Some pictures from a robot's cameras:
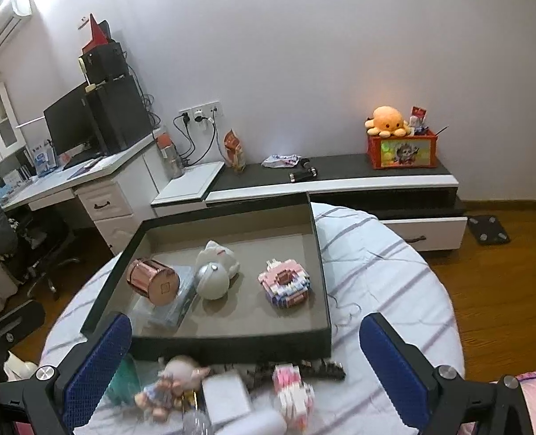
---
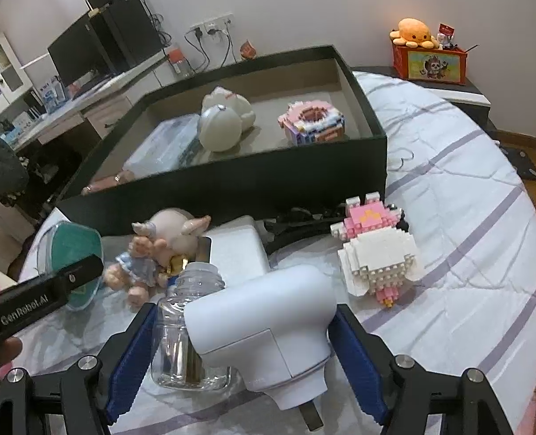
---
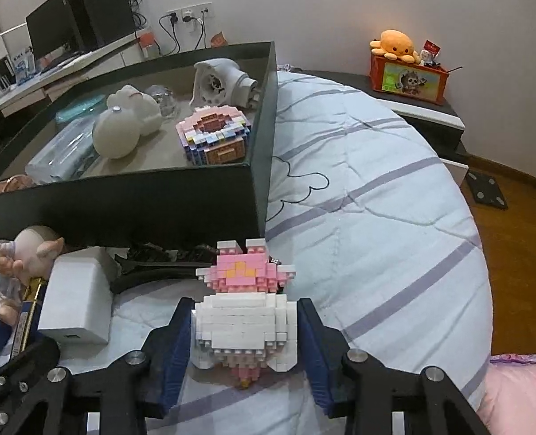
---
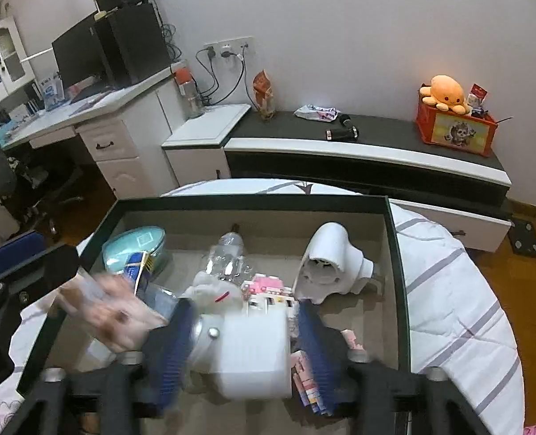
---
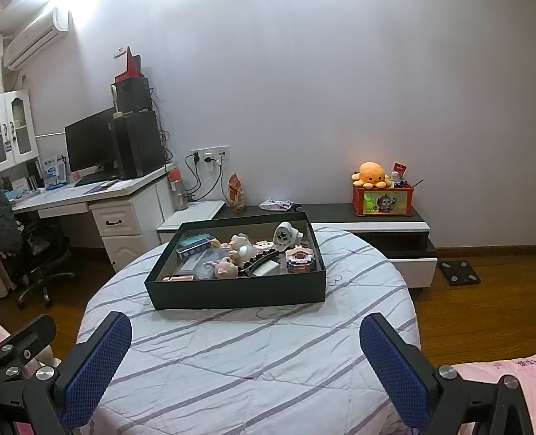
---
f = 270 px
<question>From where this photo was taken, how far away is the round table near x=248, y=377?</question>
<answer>The z-distance from the camera to the round table near x=248, y=377 is 278 millimeters.</answer>
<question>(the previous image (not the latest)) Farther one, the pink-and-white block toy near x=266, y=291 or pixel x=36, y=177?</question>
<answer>Comparing the pink-and-white block toy near x=266, y=291 with pixel x=36, y=177, the object at greater depth is pixel x=36, y=177.</answer>
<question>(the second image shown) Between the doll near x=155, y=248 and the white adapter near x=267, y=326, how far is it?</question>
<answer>In the real scene, the white adapter near x=267, y=326 and the doll near x=155, y=248 are separated by 110 millimeters, point to point.</answer>
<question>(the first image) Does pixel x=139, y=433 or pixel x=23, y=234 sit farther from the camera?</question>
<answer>Between pixel x=23, y=234 and pixel x=139, y=433, the one that lies farther from the camera is pixel x=23, y=234.</answer>
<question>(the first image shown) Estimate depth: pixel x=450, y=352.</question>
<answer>The distance between the lens and pixel x=450, y=352 is 205 millimeters.</answer>
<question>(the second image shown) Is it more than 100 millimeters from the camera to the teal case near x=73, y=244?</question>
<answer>Yes</answer>
